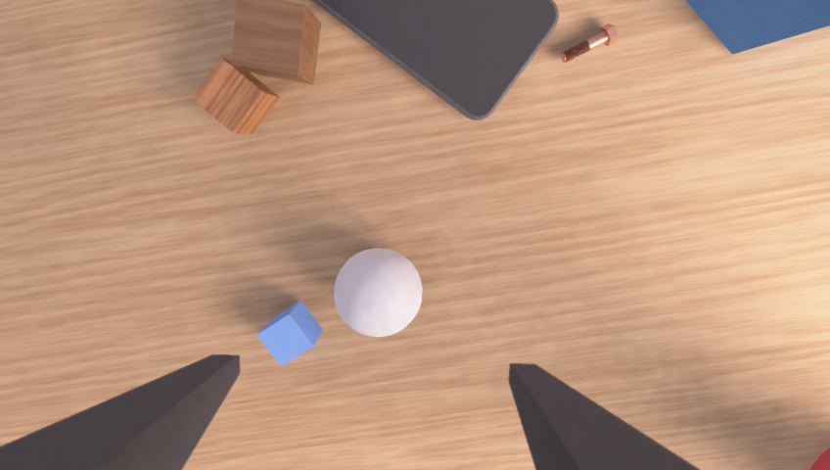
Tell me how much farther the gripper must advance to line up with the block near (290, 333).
11.2 cm from the fingertips.

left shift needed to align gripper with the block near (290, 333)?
Yes.

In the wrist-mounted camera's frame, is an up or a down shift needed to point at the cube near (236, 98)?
Camera frame says up.

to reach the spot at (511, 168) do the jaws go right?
Yes.

